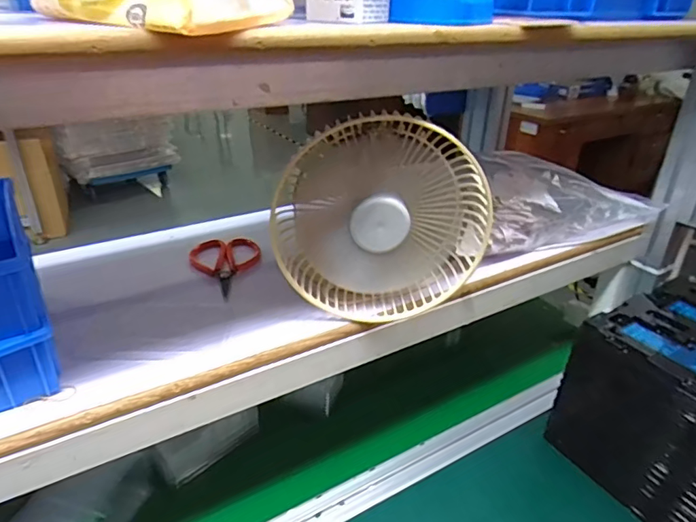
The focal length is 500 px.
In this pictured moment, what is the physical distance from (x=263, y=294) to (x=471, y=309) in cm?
24.0

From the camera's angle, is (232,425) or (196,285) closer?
(196,285)

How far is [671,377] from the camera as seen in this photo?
19.43 inches

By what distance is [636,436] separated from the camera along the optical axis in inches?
21.04

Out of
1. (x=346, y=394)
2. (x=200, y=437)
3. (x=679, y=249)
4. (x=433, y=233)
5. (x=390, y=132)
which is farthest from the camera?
(x=346, y=394)

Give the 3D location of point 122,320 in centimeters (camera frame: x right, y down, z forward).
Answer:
(-22.2, 5.9, 49.3)

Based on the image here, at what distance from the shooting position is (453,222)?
19.43 inches

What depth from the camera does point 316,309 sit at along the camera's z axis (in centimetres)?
49.6

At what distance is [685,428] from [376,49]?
46.0cm

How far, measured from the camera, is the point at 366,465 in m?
0.853

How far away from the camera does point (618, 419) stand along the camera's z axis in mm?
551

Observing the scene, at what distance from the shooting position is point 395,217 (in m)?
0.448

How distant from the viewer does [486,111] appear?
0.930 m

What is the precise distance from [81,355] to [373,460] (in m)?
0.563

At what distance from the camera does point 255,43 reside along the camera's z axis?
289mm

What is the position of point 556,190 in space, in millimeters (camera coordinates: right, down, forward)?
(259, -88, 623)

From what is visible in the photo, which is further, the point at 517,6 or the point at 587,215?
the point at 587,215

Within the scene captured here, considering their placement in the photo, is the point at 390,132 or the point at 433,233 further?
the point at 433,233

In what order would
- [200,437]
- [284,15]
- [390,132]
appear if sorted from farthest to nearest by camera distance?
[200,437] > [390,132] > [284,15]

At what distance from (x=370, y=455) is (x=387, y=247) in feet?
1.720

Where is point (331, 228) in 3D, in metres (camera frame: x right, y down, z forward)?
(-0.015, -0.030, 0.463)

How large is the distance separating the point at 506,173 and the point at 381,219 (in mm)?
248

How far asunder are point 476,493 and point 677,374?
253mm
